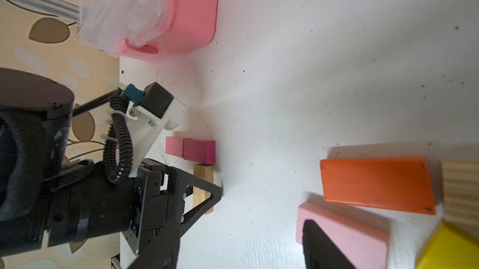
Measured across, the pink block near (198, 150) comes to 29 mm.
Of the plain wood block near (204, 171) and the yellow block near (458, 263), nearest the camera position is the yellow block.
